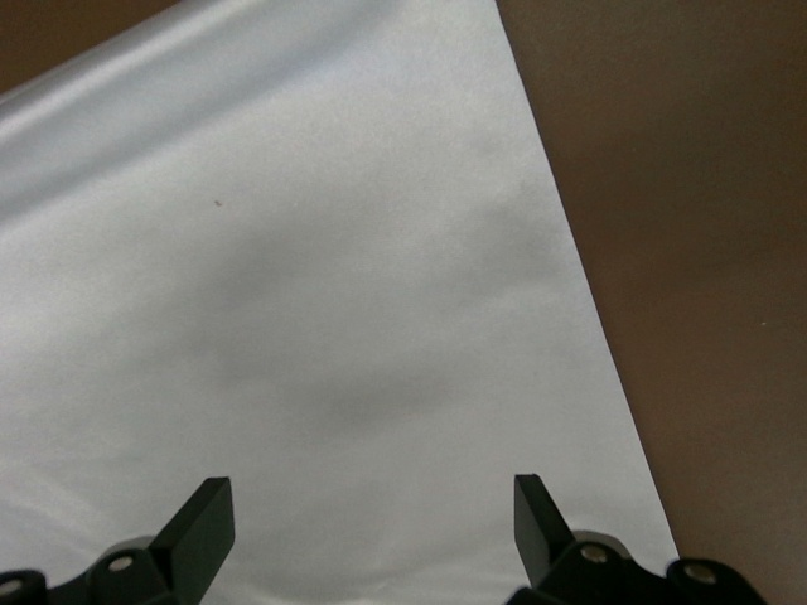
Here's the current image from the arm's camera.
Distance from the end of the fingers to the cloth at (293, 274), please. Answer in a sentence.
=> The gap from the gripper tips to the cloth at (293, 274) is around 0.116 metres.
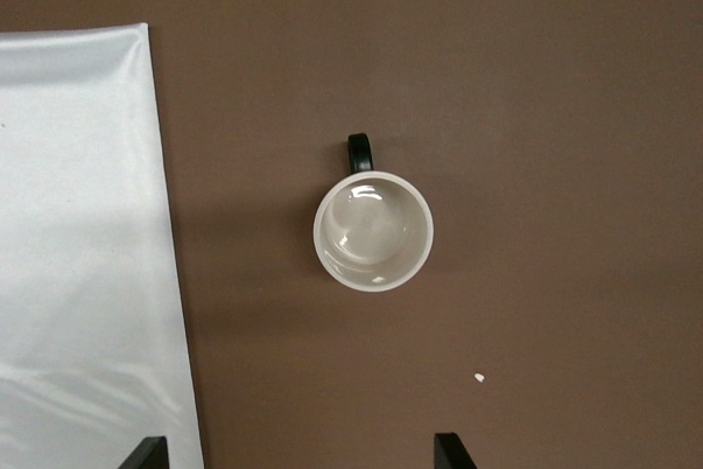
Distance from the end of the fingers to the mug at (372, 222), please. Answer in a sentence.
=> The gap from the gripper tips to the mug at (372, 222) is around 0.306 metres.
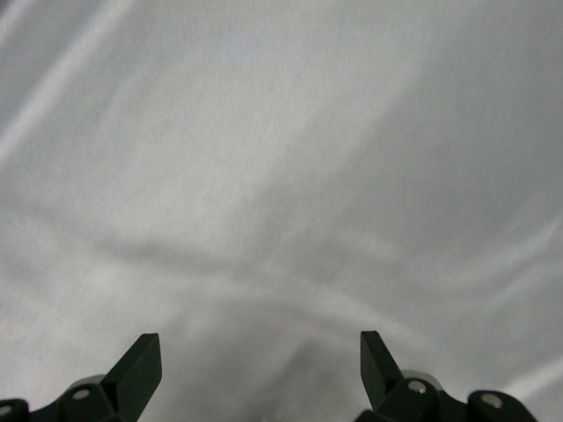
Distance from the end of the fingers to the cloth at (257, 182), please. Answer in a sentence.
=> The gap from the gripper tips to the cloth at (257, 182) is around 0.091 metres.
